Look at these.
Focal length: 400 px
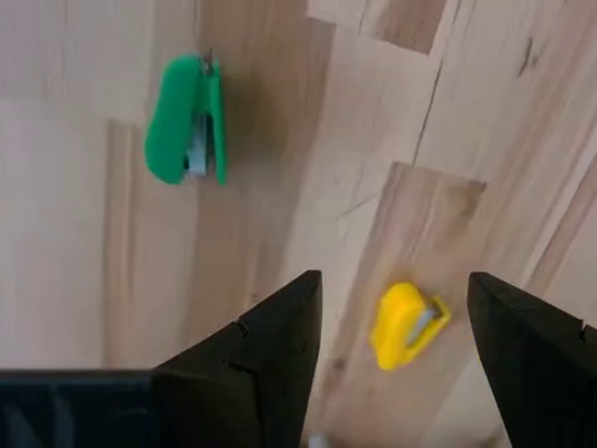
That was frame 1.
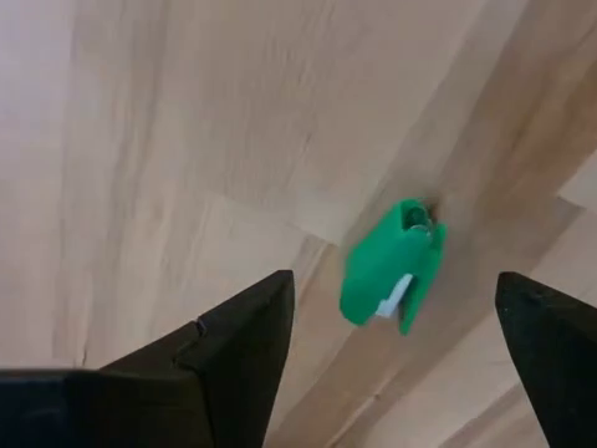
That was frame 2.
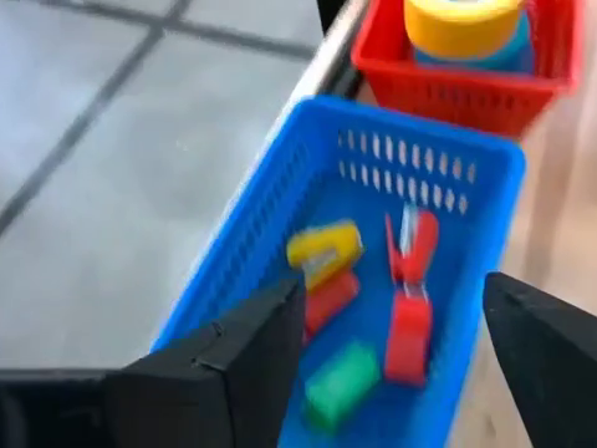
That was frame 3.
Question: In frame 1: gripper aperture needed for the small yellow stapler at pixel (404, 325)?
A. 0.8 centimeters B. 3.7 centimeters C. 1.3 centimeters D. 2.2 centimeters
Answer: B. 3.7 centimeters

